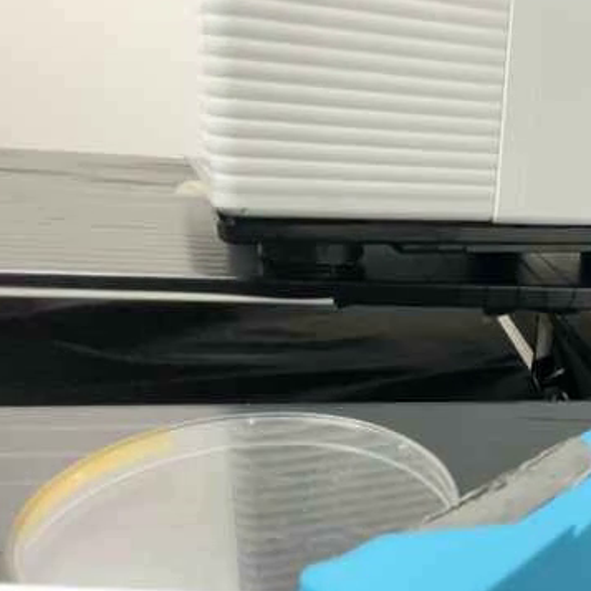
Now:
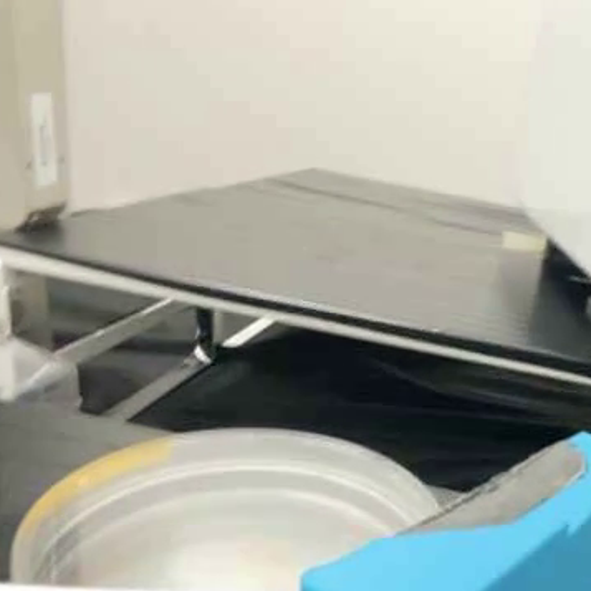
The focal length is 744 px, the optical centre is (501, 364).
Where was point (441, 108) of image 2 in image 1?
[113, 63]
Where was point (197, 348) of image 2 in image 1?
out of view
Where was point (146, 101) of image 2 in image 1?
out of view
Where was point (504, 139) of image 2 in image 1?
[192, 90]
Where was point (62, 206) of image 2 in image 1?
out of view
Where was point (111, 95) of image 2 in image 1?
out of view
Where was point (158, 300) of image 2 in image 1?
out of view
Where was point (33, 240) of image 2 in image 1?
out of view
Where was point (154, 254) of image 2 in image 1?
out of view
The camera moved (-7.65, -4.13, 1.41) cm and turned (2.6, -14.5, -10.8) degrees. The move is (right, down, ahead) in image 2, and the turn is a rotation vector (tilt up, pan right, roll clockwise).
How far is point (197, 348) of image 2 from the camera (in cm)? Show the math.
Match in image 1: out of view, so can't triangulate
Estimated depth ≈ 70.4 cm
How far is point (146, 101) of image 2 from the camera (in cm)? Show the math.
Match in image 1: out of view, so can't triangulate
Estimated depth ≈ 105.0 cm
